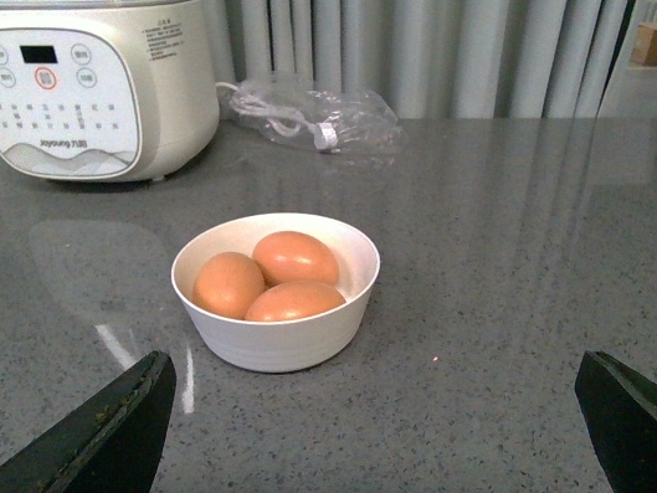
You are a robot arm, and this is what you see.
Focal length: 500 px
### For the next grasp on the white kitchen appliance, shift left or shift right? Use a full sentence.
Measured against the claw, the white kitchen appliance lies left.

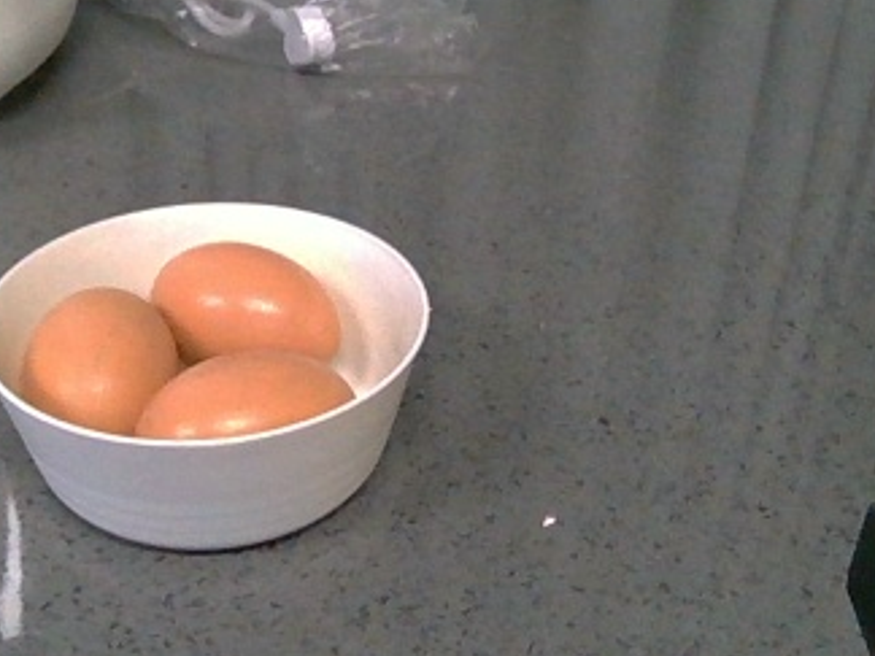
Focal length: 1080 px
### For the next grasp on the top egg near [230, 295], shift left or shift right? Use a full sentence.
Measured against the claw, the top egg near [230, 295] lies left.

